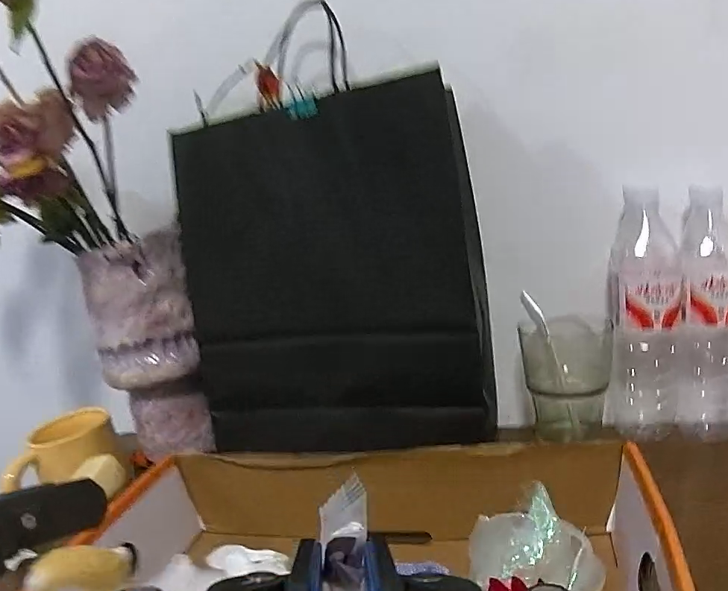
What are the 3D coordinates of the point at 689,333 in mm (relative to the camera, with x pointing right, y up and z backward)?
(278, -19, -417)

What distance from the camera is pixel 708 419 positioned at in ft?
1.433

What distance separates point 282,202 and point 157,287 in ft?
0.521

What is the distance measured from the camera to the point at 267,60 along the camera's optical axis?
0.532 m

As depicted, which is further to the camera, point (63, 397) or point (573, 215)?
point (63, 397)

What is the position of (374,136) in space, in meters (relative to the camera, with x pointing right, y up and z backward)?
(0.009, 0.123, -0.411)

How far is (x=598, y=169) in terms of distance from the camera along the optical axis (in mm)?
464

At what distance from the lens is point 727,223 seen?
40.4 cm

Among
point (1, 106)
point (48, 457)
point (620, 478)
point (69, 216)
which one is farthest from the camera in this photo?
point (69, 216)

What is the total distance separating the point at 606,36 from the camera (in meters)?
0.432

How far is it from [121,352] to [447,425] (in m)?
0.321

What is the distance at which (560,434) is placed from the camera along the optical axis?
0.465m

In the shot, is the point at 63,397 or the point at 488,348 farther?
the point at 63,397

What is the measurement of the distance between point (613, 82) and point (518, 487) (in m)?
0.362

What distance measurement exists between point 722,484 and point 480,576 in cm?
24.7

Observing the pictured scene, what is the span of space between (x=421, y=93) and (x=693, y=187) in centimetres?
24.4

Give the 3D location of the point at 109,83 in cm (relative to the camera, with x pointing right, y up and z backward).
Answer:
(-20.3, 18.6, -40.2)

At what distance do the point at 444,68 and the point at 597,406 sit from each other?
1.100 ft

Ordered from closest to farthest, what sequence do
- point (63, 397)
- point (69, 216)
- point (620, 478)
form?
1. point (620, 478)
2. point (69, 216)
3. point (63, 397)

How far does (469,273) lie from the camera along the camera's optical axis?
0.401 meters

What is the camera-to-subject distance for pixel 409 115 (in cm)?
39.6

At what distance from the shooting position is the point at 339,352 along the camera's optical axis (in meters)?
0.452

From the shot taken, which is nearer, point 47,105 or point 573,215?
point 47,105
